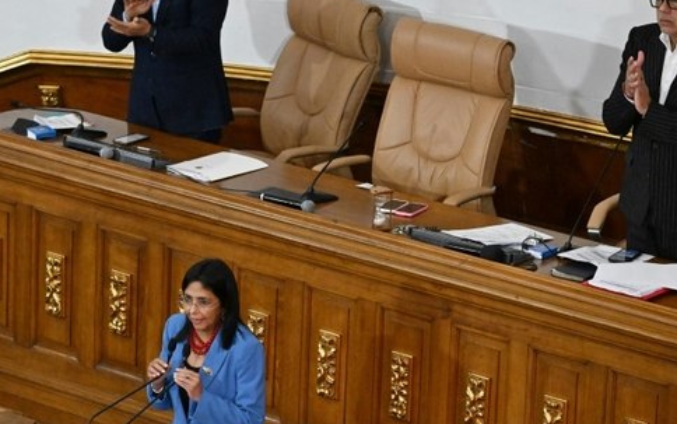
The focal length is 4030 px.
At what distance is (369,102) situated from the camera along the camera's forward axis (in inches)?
638

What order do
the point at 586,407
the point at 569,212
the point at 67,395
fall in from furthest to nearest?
the point at 569,212
the point at 67,395
the point at 586,407

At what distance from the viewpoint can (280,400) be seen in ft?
39.9

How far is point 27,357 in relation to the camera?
1328 cm

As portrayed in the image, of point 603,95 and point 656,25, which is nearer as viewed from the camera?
point 656,25

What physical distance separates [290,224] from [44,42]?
5.25 m

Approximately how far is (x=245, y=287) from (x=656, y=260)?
129 centimetres

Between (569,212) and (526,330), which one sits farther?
(569,212)

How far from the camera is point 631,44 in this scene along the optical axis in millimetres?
12365

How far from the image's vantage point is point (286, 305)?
473 inches

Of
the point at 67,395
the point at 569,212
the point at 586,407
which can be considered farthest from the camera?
the point at 569,212

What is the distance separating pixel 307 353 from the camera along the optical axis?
39.3ft

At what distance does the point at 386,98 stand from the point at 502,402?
4.25 meters

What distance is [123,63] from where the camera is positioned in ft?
55.5

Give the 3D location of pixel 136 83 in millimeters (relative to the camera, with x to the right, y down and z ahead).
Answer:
(-734, -467, 14637)

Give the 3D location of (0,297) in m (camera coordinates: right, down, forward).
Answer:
(-1.12, 0.28, 13.34)

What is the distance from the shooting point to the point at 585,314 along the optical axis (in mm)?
10855

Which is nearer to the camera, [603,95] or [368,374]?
[368,374]

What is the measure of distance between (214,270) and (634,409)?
1.40 meters

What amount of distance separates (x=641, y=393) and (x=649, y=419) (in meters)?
0.07

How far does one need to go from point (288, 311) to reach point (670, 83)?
1.34 meters

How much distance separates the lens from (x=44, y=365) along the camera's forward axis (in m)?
13.2

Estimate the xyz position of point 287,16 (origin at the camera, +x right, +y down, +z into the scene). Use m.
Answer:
(-0.20, -0.78, 16.14)
